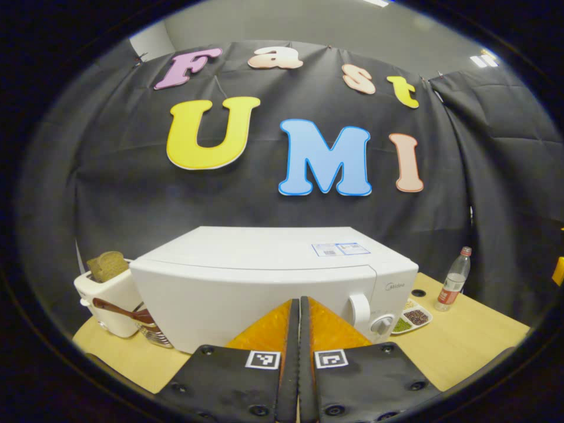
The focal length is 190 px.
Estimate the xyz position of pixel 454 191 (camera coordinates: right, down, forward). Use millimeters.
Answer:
(933, -135, 696)

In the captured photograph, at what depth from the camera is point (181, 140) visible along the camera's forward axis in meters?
0.568

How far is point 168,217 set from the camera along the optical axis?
1.886ft

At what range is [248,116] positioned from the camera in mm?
610

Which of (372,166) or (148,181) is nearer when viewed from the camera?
(148,181)

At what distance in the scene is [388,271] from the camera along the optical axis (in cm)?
21.3

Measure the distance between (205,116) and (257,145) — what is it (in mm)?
257

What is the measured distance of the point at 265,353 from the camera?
6.5 cm

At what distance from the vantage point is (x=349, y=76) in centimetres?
67.8

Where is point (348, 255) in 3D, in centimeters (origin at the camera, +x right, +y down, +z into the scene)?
(10.2, 7.8, 27.3)

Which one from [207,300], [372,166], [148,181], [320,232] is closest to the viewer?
[207,300]

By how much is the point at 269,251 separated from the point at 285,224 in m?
0.351

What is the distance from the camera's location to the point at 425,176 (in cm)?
70.8

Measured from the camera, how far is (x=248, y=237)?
39.2cm

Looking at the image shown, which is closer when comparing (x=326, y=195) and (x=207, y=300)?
(x=207, y=300)

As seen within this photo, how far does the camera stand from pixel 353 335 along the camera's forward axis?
8.1 centimetres

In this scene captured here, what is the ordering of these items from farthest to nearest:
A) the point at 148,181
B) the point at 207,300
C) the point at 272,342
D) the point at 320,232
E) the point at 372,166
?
the point at 372,166 > the point at 148,181 > the point at 320,232 > the point at 207,300 > the point at 272,342

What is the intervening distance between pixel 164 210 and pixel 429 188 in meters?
1.148

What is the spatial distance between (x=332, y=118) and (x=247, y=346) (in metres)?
0.807

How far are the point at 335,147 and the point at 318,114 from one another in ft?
0.571

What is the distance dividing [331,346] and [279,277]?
136 mm

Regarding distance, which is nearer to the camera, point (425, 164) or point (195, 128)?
point (195, 128)

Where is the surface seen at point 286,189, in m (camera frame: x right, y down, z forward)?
(0.017, -0.087, 0.645)
